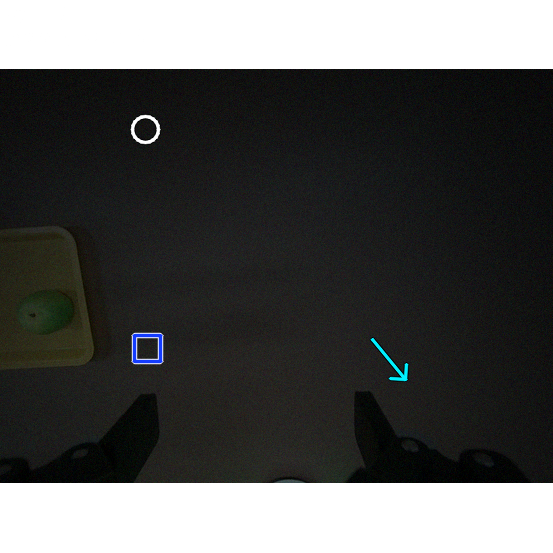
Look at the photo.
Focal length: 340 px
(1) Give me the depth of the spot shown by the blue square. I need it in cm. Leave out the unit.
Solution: 65.1
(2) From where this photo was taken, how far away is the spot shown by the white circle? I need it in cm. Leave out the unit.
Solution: 57.3
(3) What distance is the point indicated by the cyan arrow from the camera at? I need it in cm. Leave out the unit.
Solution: 63.7
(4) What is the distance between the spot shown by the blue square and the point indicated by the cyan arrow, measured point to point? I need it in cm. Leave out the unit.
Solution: 50.4
